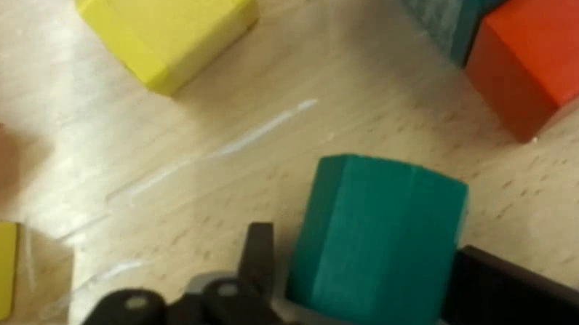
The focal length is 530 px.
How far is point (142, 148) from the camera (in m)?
0.194
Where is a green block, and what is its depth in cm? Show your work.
Pixel: (376, 246)
Endpoints: (356, 323), (398, 161)
Span in the image = √((398 - 356)² + (323 - 161)²) = 167 px
Actual span ≈ 4.2 cm
Distance from the camera = focal length · actual span / span in the image = 530 · 4.2 / 167 = 13.3 cm
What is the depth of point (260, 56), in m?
0.188
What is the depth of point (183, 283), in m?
0.182
